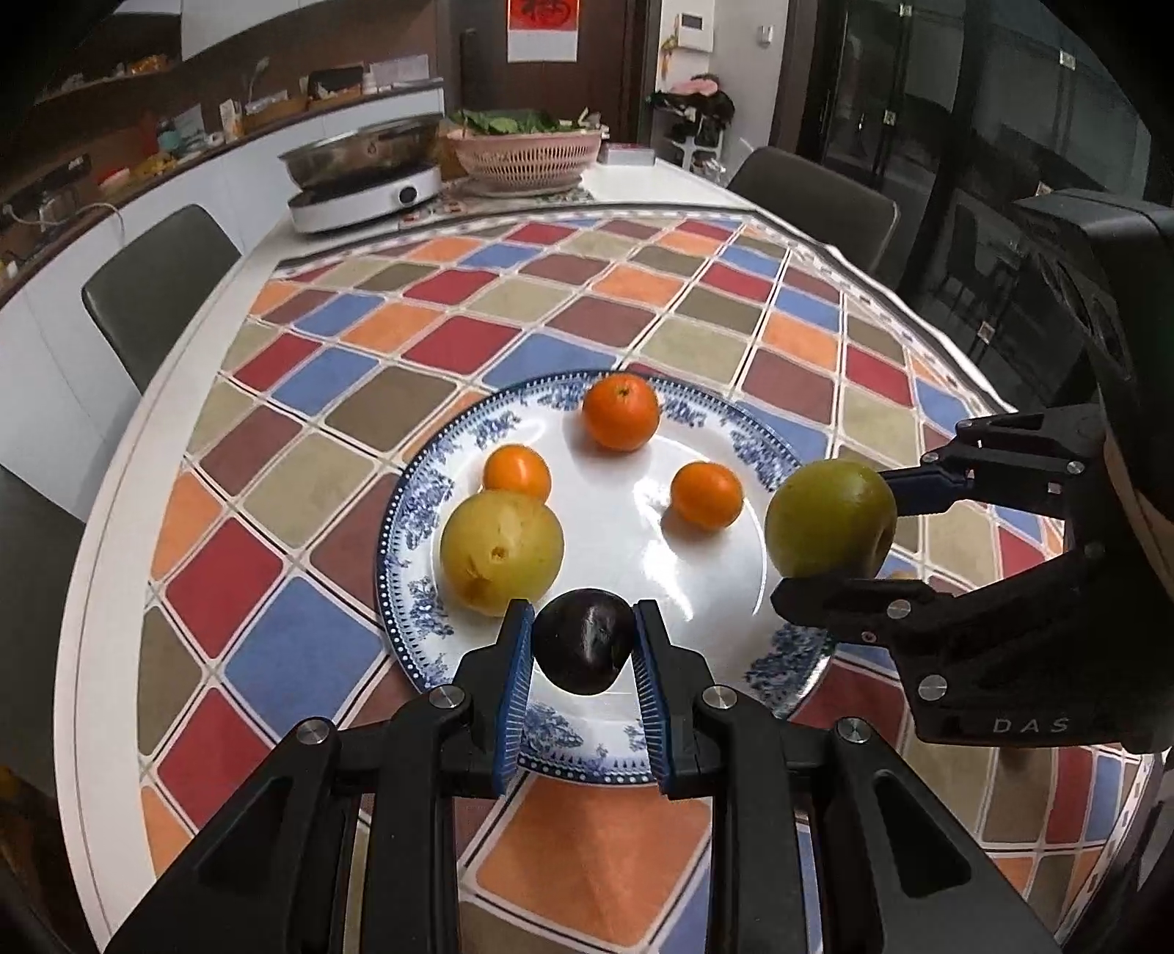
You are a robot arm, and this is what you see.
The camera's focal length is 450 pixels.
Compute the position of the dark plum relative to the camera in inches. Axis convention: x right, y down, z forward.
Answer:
[0.0, 1.4, 4.0]
